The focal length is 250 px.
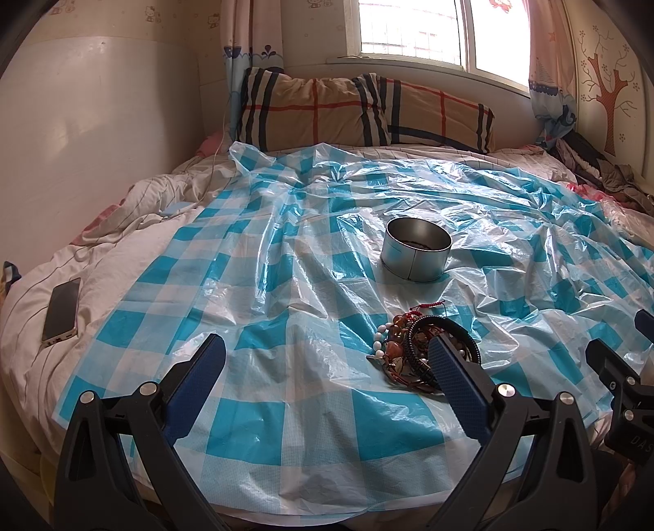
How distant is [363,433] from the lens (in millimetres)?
141

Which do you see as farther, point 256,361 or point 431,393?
point 256,361

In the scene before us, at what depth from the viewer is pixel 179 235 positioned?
0.389 metres

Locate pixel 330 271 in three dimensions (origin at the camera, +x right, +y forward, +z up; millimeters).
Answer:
(7, 322, -7)

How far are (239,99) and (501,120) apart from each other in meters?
1.314

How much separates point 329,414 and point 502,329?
0.669 ft

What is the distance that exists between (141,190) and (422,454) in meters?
0.716

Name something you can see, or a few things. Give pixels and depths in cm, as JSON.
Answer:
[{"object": "round metal tin", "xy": [415, 255], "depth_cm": 30.6}, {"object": "checkered plastic sheet", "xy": [286, 294], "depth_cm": 29.4}]

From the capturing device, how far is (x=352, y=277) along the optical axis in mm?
315

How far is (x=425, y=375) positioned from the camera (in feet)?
0.588

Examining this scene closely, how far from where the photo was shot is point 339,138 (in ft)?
3.001

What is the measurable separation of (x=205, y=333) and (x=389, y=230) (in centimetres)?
28.2

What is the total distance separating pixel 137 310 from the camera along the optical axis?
9.67 inches

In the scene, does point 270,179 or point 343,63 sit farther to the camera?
point 343,63

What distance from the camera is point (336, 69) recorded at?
0.915 m

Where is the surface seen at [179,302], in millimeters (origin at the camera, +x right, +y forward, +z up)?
(-176, 267, -44)

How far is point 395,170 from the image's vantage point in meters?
0.739

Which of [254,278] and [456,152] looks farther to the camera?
[456,152]
